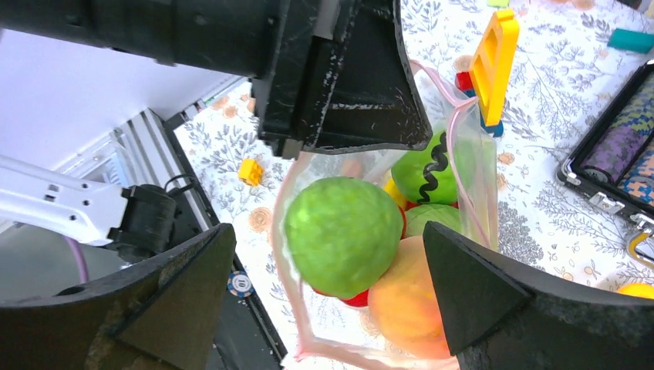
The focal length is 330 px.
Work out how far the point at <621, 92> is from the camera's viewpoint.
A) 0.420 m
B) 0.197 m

A

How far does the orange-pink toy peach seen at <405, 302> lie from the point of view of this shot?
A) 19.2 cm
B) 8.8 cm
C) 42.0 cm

A

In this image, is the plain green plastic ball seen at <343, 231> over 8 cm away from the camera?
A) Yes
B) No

A

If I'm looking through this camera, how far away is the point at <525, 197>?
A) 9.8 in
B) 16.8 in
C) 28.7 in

B

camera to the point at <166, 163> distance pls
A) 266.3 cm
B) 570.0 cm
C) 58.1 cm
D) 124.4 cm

C

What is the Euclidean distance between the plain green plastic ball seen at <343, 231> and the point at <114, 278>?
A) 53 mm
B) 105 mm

B

